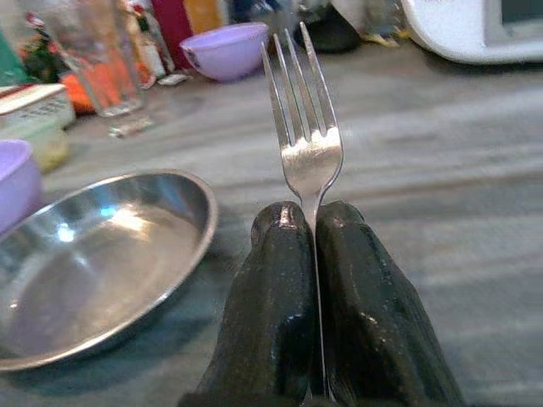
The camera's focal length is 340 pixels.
Please compute the straight-line distance between the point at (509,355) and the silver fork located at (305,141). Report lengths in metres. Leave out the unit. Answer: 0.10
Give me the depth of the silver fork located at (305,141). Report lengths in metres. Leave out the unit. Answer: 0.12
please estimate depth for the point at (141,381)
Report lengths in metres. Leave out the unit. Answer: 0.14
Under 0.78 m from the camera, the point at (467,91)? Answer: Yep
Let me know the depth of the point at (494,281). Report lengths in metres. Leave out the unit. Answer: 0.15
Report the depth value at the point at (509,355). Report lengths in metres. Leave out the unit. Answer: 0.12
I need to know: is the point at (508,285) over 0.07 m from the camera? Answer: Yep
